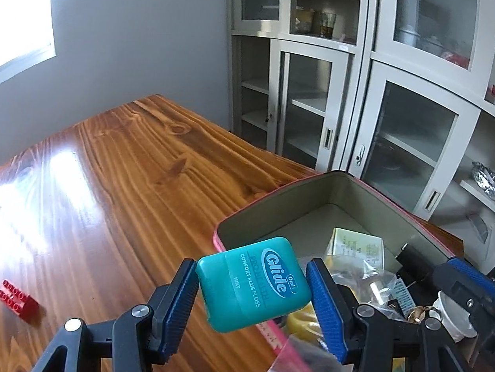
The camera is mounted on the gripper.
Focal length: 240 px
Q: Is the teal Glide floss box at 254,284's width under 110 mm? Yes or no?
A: yes
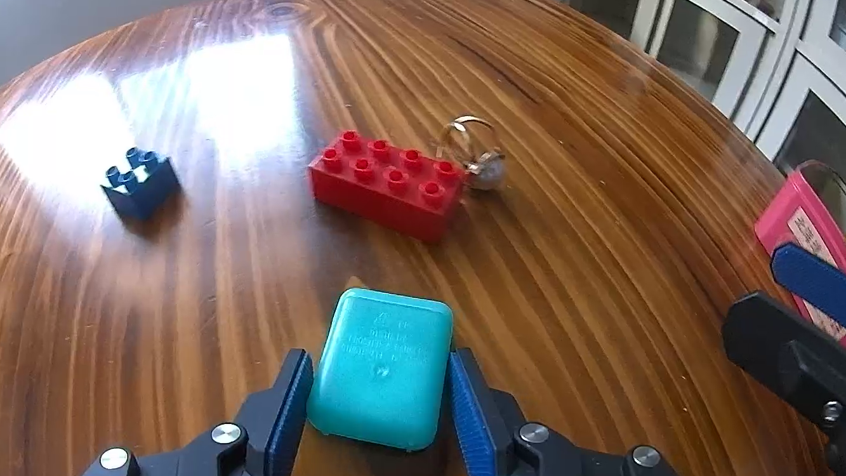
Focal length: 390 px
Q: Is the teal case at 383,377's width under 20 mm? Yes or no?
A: no
